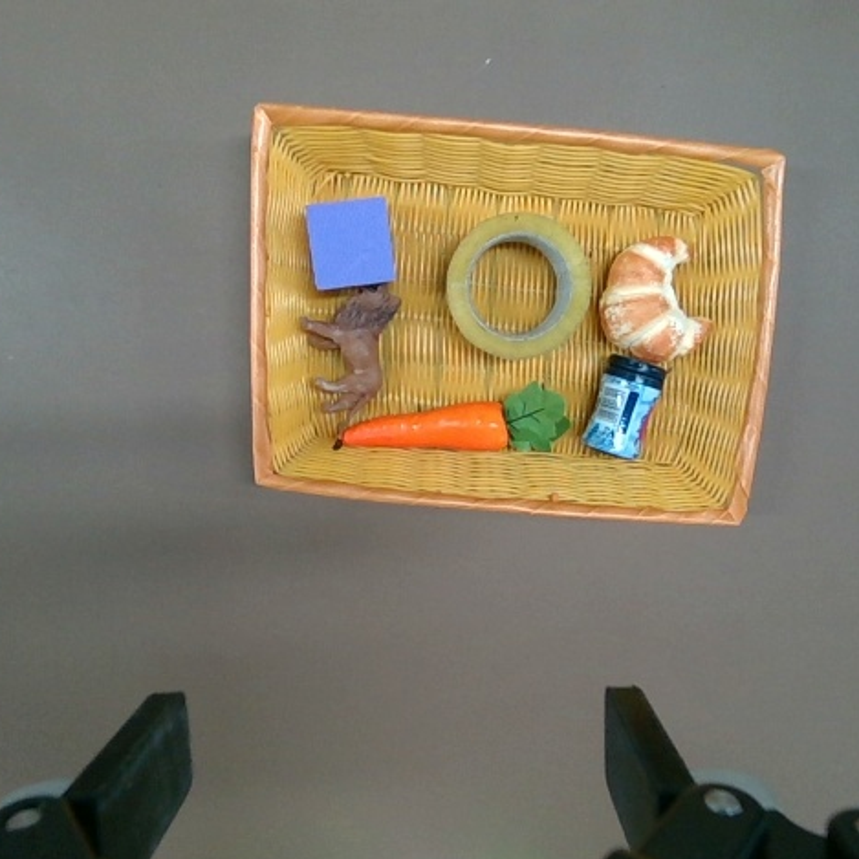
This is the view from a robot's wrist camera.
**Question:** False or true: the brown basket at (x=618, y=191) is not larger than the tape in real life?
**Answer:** False

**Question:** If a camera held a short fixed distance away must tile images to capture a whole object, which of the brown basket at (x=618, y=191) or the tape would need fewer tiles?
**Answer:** The tape

